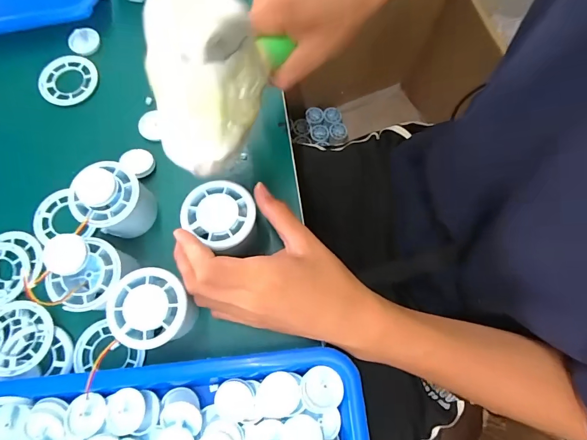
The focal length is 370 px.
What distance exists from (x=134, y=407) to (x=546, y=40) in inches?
15.49

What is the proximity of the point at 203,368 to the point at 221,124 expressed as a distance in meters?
0.183

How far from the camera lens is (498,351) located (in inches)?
11.95

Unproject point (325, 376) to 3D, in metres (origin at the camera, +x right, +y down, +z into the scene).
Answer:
(0.025, 0.120, 0.282)

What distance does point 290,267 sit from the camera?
26.1 cm

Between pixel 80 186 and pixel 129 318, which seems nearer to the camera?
pixel 129 318

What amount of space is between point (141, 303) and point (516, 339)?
313 mm

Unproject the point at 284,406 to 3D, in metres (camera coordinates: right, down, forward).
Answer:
(-0.007, 0.144, 0.283)

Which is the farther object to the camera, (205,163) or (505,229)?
(505,229)

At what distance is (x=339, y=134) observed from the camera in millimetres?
1115

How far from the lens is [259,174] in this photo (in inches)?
16.70

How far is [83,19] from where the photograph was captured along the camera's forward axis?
0.393 meters

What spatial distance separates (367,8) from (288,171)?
7.66 inches

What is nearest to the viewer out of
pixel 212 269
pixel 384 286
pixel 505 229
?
pixel 212 269

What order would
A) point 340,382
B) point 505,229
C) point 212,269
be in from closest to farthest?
point 212,269, point 340,382, point 505,229

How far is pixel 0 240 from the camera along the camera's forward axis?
1.084ft

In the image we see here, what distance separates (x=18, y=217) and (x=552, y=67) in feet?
1.470

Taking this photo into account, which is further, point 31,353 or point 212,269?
point 31,353

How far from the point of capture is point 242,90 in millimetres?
236

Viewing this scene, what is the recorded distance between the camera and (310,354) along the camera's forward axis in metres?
0.289

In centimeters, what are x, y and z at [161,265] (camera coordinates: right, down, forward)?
(-12.4, 4.3, 34.6)

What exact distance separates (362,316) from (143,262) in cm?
20.2

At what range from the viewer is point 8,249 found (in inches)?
12.91
